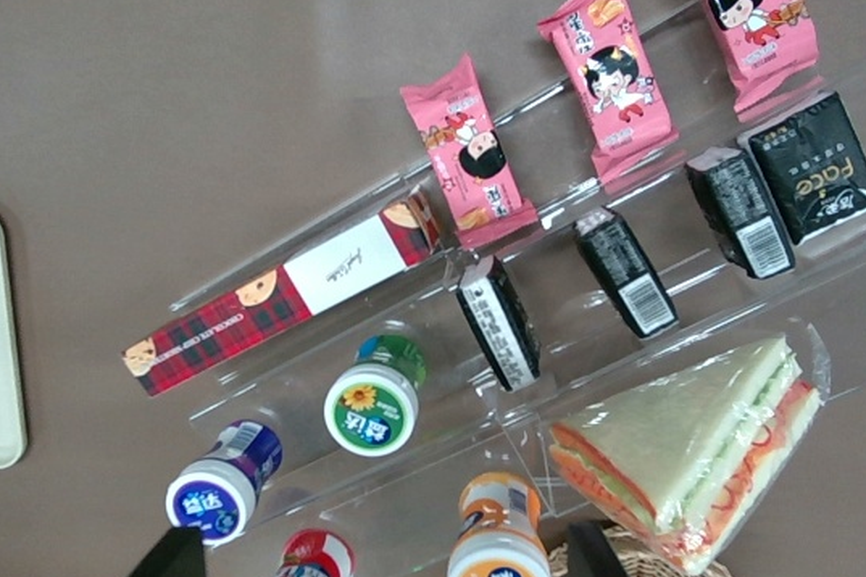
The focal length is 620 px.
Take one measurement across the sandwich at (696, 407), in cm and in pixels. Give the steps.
Actual size ≈ 12.1 cm
Edge pixels: (614, 517), (744, 345)
Size in pixels = √((744 - 614)² + (517 - 345)²) = 216 px
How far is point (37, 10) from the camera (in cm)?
49.9
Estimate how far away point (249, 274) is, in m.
0.534
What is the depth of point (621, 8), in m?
0.390
